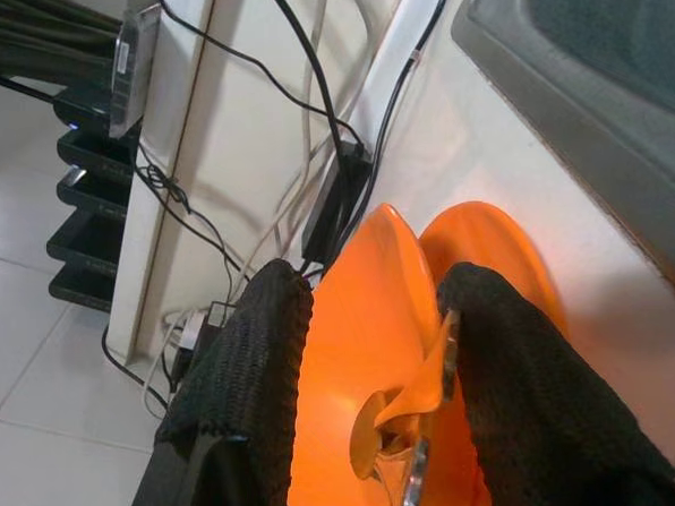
Input: Is point [538, 159] farther from the camera than point [2, 378]? Return JSON.
Output: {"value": false}
Input: For this image, determine the depth of point [314, 195]. Give it in centimeters. Return JSON.
Output: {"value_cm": 53.9}
Input: From the camera's point of view, which is nearer: point [649, 327] or point [345, 43]? Return JSON.
Output: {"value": "point [649, 327]"}
Input: depth of point [503, 189]
Give it in centimeters. Return JSON.
Output: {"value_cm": 22.8}
Input: What's the depth to point [187, 65] (centimeters)? Return JSON.
Output: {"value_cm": 43.9}
